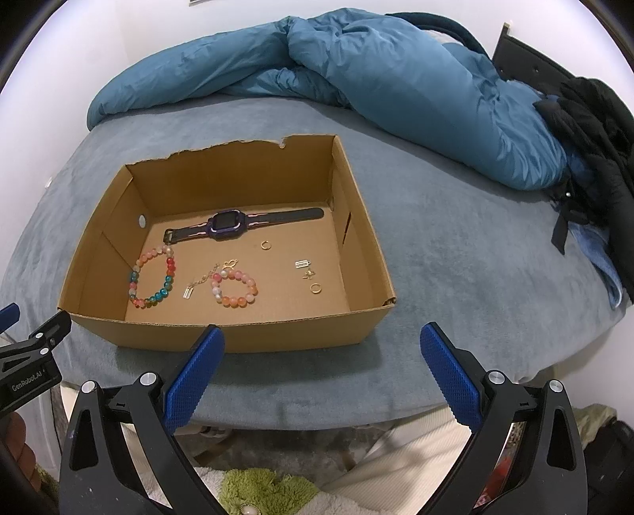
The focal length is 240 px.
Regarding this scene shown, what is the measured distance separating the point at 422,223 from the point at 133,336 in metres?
0.391

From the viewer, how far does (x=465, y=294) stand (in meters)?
0.283

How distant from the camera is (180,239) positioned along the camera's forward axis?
29.4 centimetres

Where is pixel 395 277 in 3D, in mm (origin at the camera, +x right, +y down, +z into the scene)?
(88, 20, 294)

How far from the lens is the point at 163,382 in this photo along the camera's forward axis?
64mm

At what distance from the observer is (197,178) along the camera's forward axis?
0.281 meters

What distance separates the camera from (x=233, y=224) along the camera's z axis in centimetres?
30.1

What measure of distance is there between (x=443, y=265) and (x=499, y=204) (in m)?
0.246

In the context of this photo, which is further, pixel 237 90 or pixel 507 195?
pixel 237 90

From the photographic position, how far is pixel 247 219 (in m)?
0.315

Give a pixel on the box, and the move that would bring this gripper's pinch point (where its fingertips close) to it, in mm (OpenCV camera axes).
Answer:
[277, 335], offset (-35, 18, 41)

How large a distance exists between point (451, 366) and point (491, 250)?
344 mm

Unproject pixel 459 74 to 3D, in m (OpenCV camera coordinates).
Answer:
(0.241, -0.332, 0.287)

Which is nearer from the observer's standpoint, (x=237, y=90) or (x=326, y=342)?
(x=326, y=342)

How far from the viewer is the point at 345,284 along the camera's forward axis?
10.88 inches

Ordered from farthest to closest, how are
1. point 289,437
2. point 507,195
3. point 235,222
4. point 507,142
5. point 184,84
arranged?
point 289,437 > point 184,84 > point 507,195 > point 507,142 > point 235,222

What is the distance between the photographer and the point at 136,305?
0.237m

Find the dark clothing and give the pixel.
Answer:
(594, 131)

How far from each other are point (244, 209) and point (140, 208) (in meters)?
0.166
